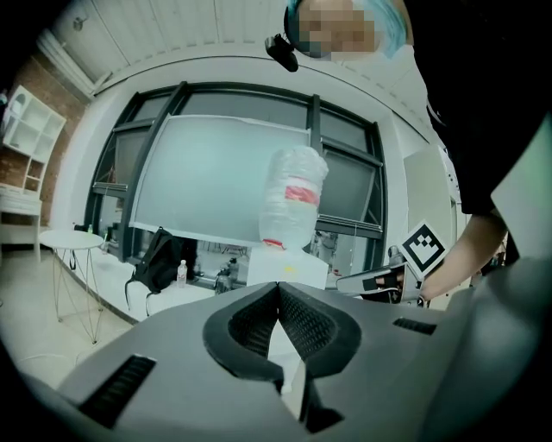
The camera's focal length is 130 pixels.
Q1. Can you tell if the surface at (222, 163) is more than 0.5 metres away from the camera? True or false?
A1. True

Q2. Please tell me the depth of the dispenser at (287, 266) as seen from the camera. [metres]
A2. Around 0.468 metres.

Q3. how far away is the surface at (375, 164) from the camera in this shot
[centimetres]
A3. It's about 135.2 centimetres away.

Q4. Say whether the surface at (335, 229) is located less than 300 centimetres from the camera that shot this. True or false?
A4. True

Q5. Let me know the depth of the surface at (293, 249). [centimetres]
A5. That's 54.6 centimetres.

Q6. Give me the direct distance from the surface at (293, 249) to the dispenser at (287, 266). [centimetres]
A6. I'd say 9.5 centimetres.

